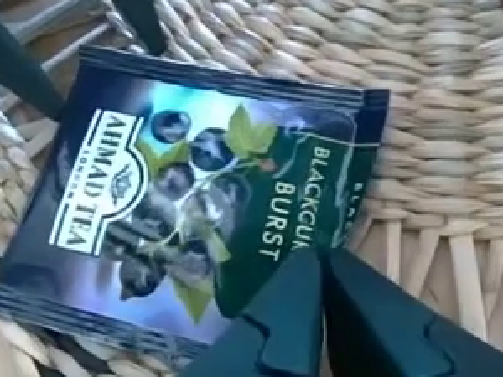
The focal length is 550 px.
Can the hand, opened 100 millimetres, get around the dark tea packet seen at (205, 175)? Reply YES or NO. YES
